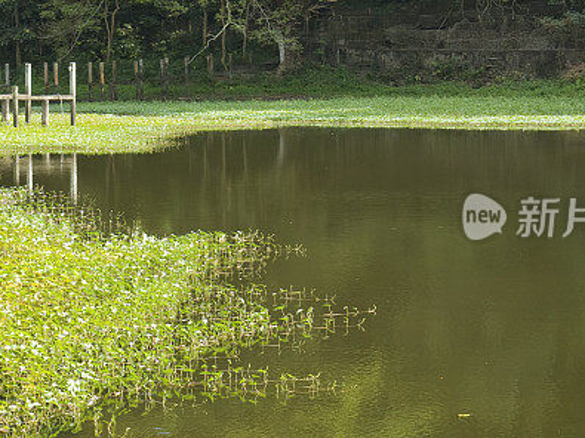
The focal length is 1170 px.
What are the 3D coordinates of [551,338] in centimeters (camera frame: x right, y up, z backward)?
(188, -87, -872)

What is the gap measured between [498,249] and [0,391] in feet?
21.9

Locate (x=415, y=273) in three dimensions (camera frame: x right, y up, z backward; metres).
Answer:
(1.13, -0.50, -10.92)

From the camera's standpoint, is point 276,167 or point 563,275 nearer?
point 563,275

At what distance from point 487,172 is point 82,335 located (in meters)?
11.9

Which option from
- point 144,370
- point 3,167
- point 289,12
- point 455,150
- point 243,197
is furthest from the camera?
point 289,12

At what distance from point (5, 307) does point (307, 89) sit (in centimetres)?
3363

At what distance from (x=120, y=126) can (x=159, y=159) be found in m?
7.51

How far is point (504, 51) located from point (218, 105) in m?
10.6

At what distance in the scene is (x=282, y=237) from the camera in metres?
12.7

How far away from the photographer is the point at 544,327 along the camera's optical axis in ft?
29.5

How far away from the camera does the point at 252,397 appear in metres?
7.11

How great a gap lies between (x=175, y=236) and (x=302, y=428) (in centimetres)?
587

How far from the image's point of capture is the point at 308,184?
17.4m

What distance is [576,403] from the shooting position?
7194mm

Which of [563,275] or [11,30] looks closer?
[563,275]

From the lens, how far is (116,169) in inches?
742

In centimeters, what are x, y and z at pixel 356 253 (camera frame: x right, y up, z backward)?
(63, -35, -1181)

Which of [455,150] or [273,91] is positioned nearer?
[455,150]

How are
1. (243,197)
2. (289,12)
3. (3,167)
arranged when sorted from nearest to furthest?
1. (243,197)
2. (3,167)
3. (289,12)

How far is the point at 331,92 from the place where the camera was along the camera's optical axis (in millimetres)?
40761

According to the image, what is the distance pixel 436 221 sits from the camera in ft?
45.8

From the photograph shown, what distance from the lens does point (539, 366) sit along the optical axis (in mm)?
7996
